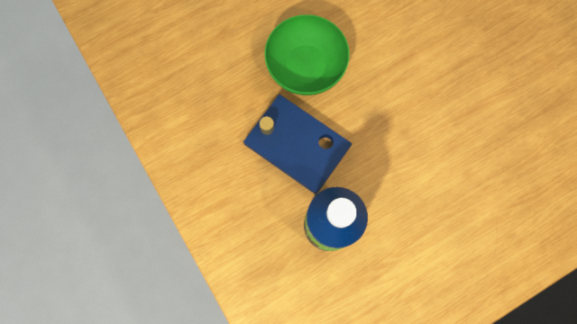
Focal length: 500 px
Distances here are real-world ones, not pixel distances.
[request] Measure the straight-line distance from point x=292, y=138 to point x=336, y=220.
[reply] about 19.4 centimetres
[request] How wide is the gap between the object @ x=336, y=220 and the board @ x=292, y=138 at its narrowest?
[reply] about 1.0 centimetres
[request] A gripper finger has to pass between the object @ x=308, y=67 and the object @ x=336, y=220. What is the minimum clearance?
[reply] about 14.1 centimetres
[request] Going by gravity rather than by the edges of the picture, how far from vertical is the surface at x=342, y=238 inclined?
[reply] about 35 deg
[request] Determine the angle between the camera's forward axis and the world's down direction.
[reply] about 12 deg
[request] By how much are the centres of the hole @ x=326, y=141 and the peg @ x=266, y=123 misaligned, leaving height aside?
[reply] about 8.3 centimetres
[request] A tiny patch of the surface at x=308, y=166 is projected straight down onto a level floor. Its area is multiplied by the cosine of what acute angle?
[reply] about 0 deg
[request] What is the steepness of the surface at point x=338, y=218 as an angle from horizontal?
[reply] about 1 deg
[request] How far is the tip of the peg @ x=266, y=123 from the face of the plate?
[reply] about 2.4 centimetres
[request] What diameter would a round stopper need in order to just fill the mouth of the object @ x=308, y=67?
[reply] about 11.4 centimetres
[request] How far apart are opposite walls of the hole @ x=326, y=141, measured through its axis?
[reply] about 2.1 centimetres
